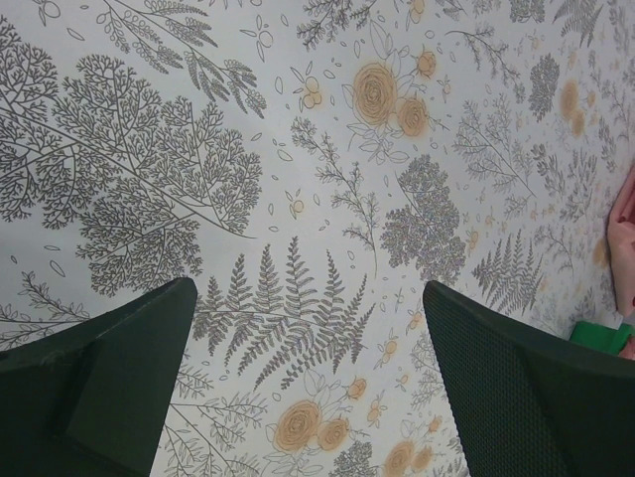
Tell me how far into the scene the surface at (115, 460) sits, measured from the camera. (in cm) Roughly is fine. About 9 centimeters.
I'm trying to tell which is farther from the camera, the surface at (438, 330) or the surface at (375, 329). The surface at (375, 329).
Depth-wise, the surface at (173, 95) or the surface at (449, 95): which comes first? The surface at (173, 95).
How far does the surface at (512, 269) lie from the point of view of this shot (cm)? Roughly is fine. About 42 centimeters.
